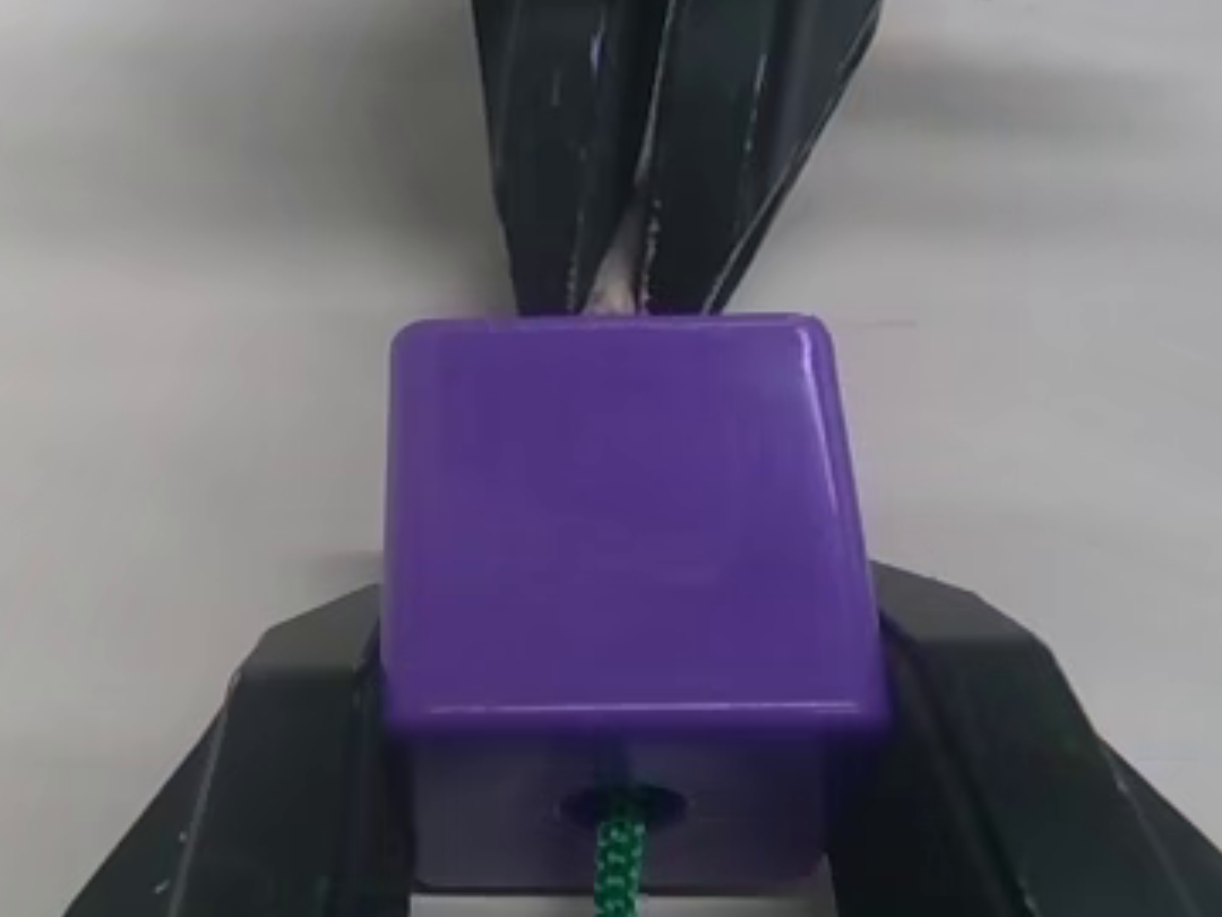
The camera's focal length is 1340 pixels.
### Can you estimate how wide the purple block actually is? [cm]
2.8

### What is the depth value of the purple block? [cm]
8.0

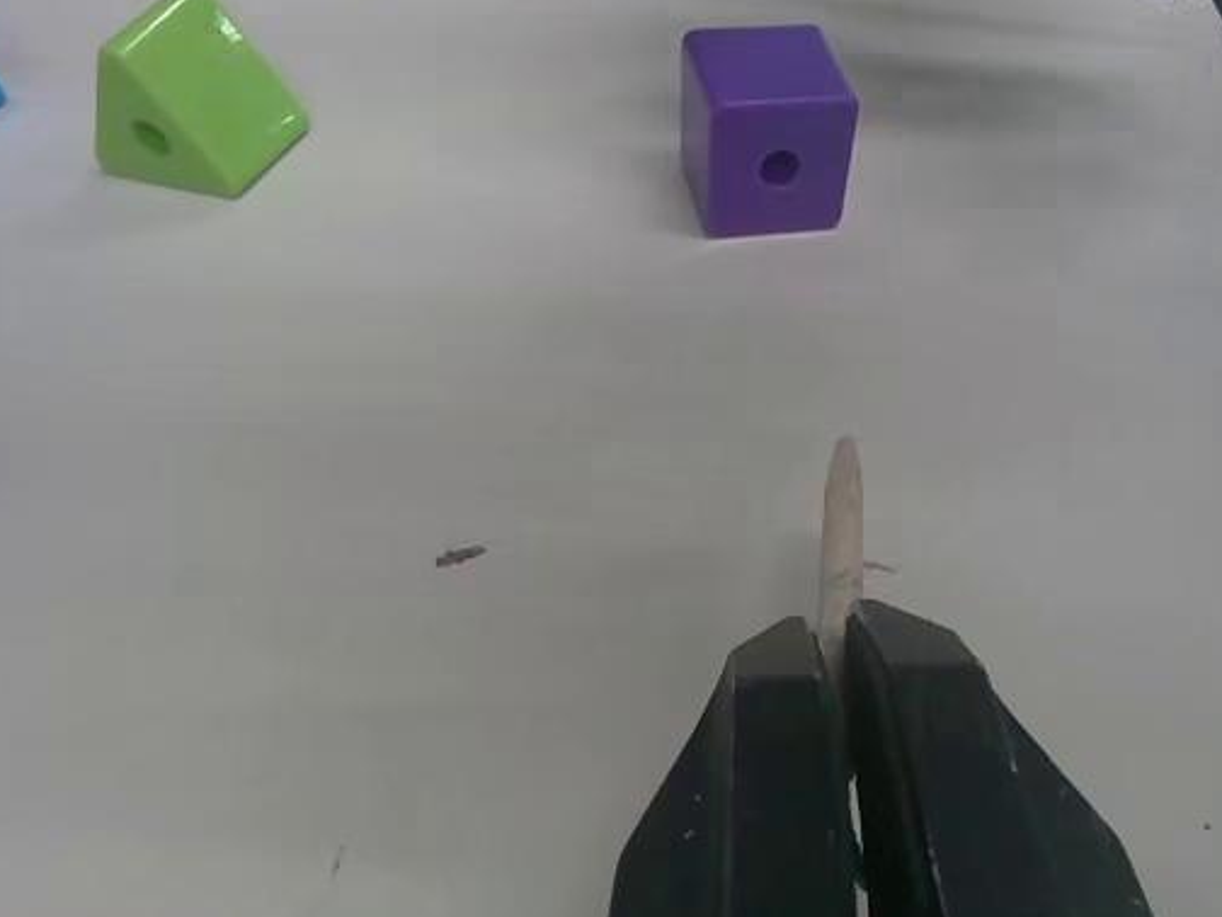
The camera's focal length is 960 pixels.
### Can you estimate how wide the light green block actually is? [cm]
4.0

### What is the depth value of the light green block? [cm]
18.4

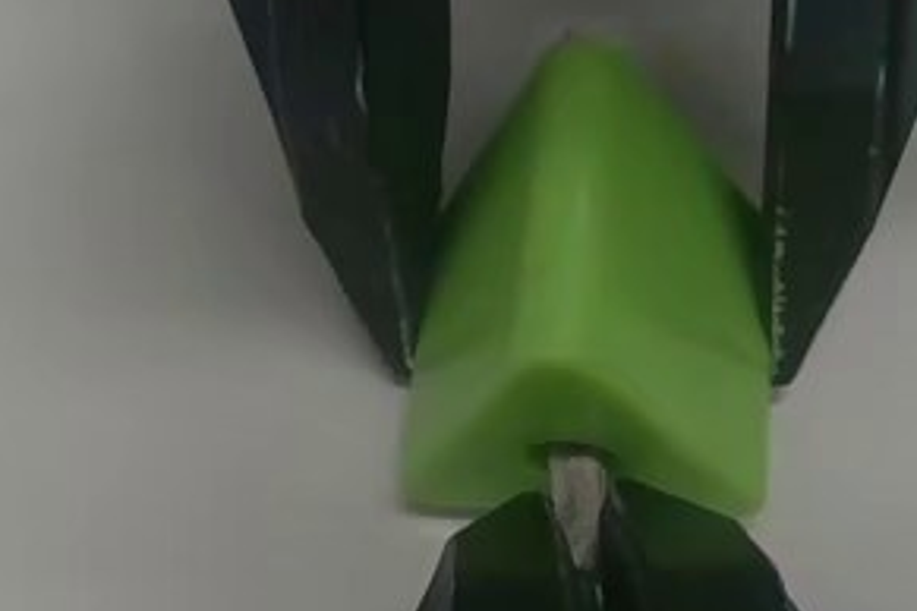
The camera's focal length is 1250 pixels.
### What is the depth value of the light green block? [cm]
9.5

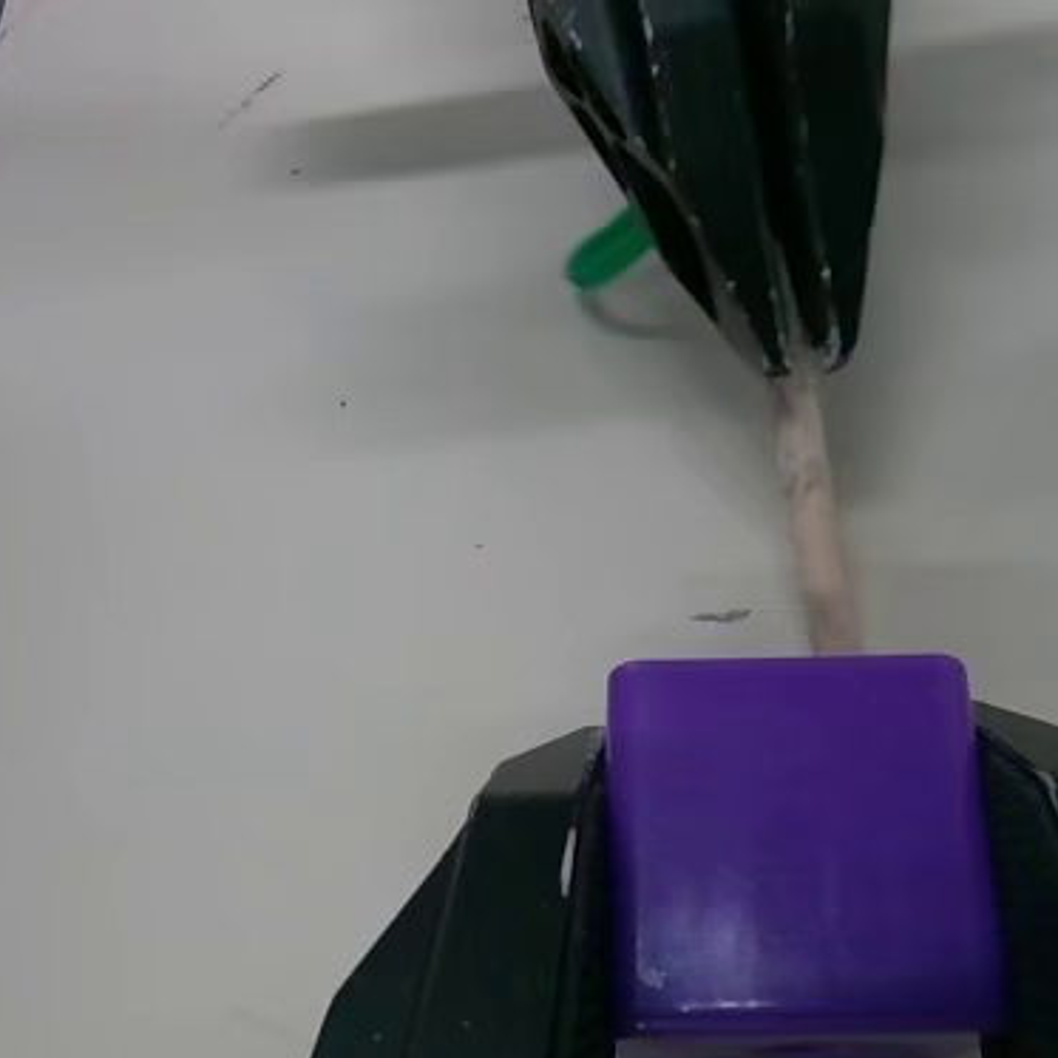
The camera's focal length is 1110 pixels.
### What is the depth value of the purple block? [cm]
8.2

